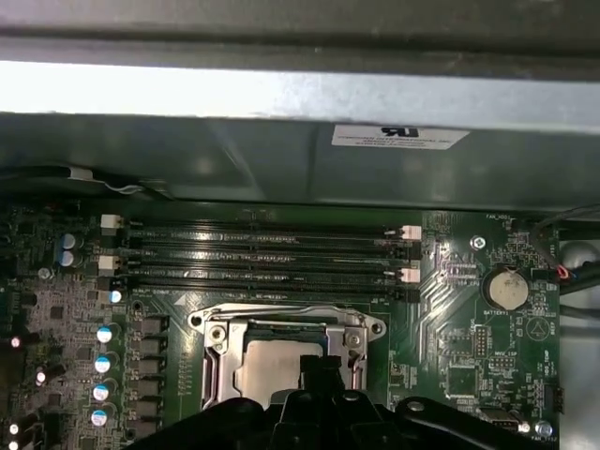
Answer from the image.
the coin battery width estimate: 0.024 m
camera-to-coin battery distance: 0.188 m
